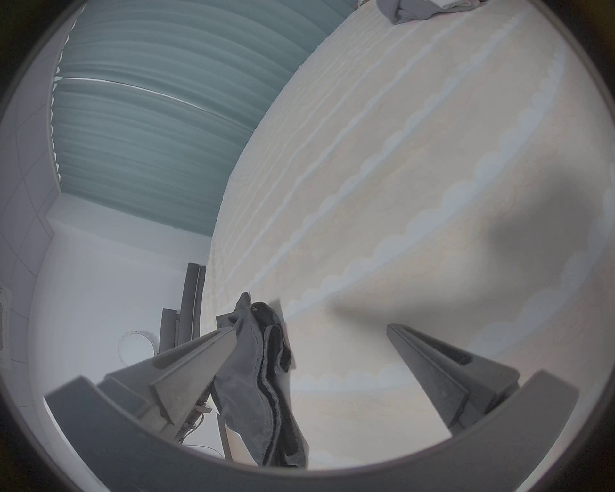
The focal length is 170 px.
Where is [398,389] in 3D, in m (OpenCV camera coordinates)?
(0.052, 0.081, 0.069)

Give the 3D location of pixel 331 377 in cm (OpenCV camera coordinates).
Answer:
(1.8, 9.9, 10.6)

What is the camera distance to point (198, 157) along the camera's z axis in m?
1.27

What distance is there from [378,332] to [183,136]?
1.79 meters

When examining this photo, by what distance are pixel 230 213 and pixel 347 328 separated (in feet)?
2.06

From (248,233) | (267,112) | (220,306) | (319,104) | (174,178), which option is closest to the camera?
(319,104)

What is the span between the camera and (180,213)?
173.3cm

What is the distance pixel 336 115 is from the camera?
19.0cm

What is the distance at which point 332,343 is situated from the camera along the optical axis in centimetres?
11.5

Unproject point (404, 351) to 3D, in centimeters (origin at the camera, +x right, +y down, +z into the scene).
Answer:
(4.8, 5.2, 6.6)

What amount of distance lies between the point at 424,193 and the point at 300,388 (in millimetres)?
186

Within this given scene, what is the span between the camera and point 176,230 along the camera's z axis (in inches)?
75.04

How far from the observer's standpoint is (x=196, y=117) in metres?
0.97

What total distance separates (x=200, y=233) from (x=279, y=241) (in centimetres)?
239.6

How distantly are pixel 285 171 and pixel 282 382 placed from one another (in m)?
0.30

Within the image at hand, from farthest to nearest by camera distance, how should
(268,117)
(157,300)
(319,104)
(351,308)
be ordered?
(157,300)
(268,117)
(319,104)
(351,308)

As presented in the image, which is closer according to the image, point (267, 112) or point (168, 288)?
point (267, 112)

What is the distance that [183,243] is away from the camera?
1.91 meters

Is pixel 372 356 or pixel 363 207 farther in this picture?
pixel 363 207

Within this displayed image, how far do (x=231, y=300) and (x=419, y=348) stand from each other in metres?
0.36

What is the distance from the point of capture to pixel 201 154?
124.9 cm

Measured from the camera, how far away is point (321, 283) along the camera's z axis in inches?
5.57

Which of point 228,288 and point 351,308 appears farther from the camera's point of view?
point 228,288
